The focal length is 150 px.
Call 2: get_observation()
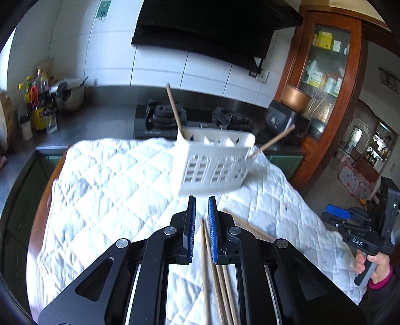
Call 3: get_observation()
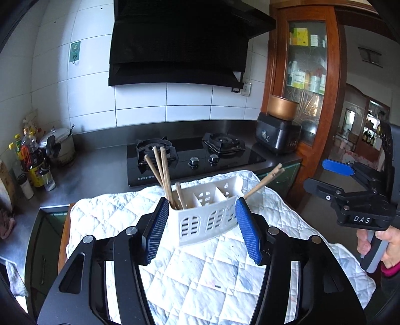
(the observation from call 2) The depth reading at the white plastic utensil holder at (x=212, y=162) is 12.2 in.
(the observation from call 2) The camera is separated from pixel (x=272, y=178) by 19.8 in.
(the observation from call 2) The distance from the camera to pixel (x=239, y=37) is 29.1 in.
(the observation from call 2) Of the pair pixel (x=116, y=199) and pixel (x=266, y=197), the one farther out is pixel (x=266, y=197).
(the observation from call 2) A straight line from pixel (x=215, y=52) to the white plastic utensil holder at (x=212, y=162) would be 33.2 in long.
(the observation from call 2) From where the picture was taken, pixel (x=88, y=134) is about 19.3 in away.
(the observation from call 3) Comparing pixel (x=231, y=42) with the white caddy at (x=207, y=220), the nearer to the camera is the white caddy at (x=207, y=220).
